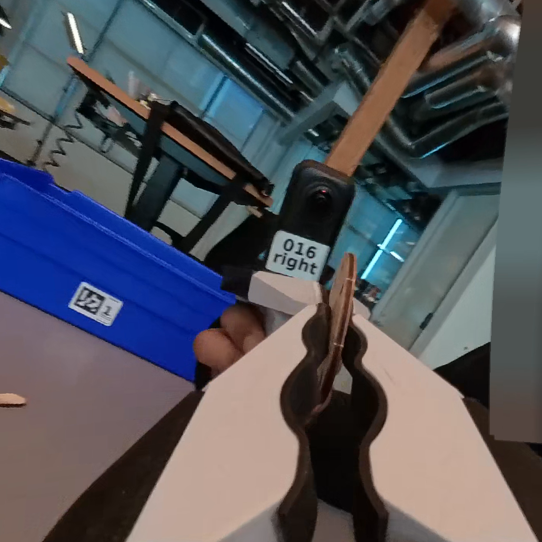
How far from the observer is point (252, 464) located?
0.242ft

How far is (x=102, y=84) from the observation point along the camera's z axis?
1644 millimetres

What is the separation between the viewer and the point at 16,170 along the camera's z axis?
546mm

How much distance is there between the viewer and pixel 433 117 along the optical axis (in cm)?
377.2

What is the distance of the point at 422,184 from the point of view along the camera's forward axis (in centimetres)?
449.9

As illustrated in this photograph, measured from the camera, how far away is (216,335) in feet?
0.847

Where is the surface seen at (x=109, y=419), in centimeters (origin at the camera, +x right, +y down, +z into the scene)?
(-11.8, 11.6, 32.8)

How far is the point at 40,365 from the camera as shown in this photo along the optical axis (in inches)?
14.09

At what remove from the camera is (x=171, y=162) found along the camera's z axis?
69.74 inches

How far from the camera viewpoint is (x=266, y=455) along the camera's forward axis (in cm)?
7.5
